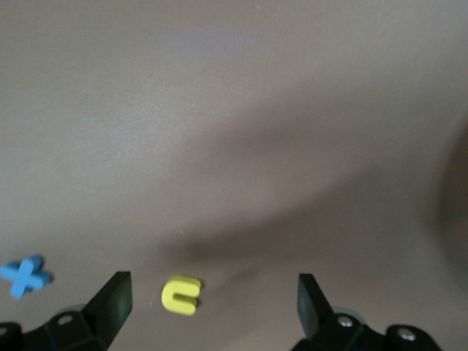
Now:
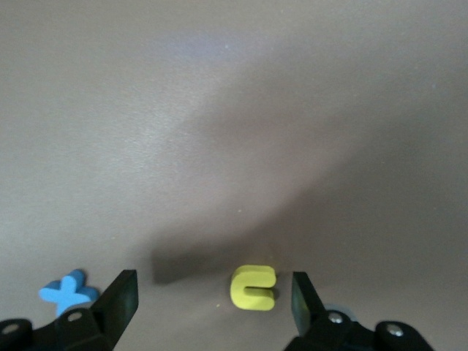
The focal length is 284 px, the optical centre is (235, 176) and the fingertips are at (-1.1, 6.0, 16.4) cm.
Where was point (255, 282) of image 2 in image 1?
[183, 290]
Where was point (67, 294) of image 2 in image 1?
[24, 275]
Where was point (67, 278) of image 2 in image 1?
[26, 261]
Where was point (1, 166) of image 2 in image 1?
out of view
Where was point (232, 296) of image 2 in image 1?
[162, 299]
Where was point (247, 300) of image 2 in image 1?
[174, 305]
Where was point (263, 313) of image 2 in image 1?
[185, 317]
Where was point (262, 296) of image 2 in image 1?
[186, 303]
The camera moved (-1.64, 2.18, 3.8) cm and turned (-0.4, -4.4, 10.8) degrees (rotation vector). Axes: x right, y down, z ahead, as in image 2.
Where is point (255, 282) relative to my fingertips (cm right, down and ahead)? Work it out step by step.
Same point in image 1: (183, 290)
Lens distortion: small
Corrected for the turn = (183, 290) rotated by (0.4, 4.4, -10.8) degrees = (227, 292)
Shift in x = 227 - 255 = -28 px
Pixels from centre = 227 - 235 = -8 px
Depth = (focal length · move right - pixels from centre · move ahead) / shift = (284 · (-1.64) - (-8) · 3.8) / (-28) = (-465.76 - (-30.4)) / (-28) = -435.36 / (-28) = 15.5 cm
Right of the camera = (x - centre x) · depth / focal length = (255 - 235) · 15.5 / 284 = 1.1 cm
Down from the camera = (y - centre y) · depth / focal length = (282 - 176) · 15.5 / 284 = 5.8 cm
From the fingertips = (right, down, depth) - fingertips = (1.1, 5.8, 15.5) - (-1.1, 6.0, 16.4) = (2.2, -0.2, -0.9) cm
Between the fingers? maybe
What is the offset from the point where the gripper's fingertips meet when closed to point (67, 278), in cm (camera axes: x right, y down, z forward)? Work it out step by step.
Same point in image 1: (26, 261)
Lens distortion: small, but the point shifts too little to triangulate reliably
Estimated depth ≈ 15.8 cm
Right of the camera ≈ -9.5 cm
Down from the camera ≈ 5.7 cm
From the fingertips = (right, down, depth) - fingertips = (-9.5, 5.7, 15.8) - (-1.1, 6.0, 16.4) = (-8.4, -0.3, -0.6) cm
Between the fingers? no
